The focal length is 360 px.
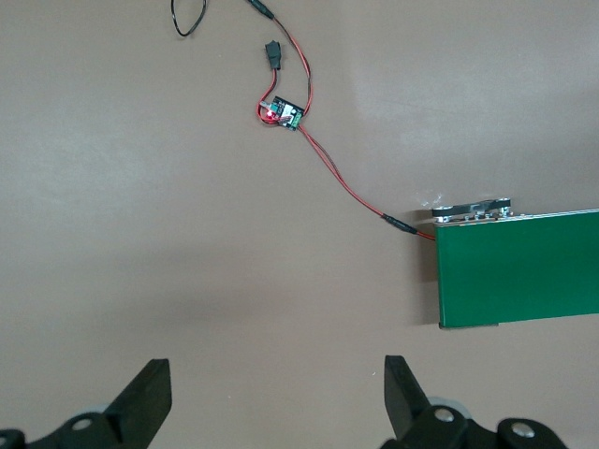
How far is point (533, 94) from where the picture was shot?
54.0 centimetres

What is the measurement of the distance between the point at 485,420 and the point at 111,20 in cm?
87.9

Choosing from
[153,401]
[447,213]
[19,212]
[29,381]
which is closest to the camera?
[153,401]

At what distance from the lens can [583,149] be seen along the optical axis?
1.803ft

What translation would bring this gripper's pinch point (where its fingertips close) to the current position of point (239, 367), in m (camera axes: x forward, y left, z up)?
(0.447, 0.097, -0.172)

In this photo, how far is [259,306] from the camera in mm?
595

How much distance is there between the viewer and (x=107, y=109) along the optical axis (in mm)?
555

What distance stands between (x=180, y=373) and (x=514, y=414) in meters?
0.574

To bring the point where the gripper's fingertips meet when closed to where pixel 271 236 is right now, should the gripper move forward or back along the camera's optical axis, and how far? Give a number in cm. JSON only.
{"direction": "forward", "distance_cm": 41.4}

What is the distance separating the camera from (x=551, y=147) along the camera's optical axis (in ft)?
1.805

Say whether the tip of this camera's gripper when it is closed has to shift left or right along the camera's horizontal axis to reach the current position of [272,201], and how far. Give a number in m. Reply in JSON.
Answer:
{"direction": "left", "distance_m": 0.036}

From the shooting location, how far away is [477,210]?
0.516 metres

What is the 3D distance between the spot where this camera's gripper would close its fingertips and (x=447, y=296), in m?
0.417

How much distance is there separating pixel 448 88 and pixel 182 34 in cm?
40.6

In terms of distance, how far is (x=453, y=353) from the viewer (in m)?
0.600

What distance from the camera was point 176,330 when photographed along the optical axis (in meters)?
0.604

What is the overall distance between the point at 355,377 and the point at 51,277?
532 mm

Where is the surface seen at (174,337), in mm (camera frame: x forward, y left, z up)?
(606, 214, -182)

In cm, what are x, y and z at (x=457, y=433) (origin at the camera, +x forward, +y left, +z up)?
(9.7, -4.2, -5.5)

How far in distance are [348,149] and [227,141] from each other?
0.611 ft

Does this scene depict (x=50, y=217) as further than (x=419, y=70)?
Yes

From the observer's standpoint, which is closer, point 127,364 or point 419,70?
point 419,70

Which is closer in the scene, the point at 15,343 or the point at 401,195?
the point at 401,195

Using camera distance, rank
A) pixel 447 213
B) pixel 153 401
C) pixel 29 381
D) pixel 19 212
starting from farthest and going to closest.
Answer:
pixel 29 381 → pixel 19 212 → pixel 447 213 → pixel 153 401

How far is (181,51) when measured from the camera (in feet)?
1.774

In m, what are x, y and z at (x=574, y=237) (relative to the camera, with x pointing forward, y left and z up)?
(0.497, -0.376, -0.012)

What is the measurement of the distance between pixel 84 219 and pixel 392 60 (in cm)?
54.1
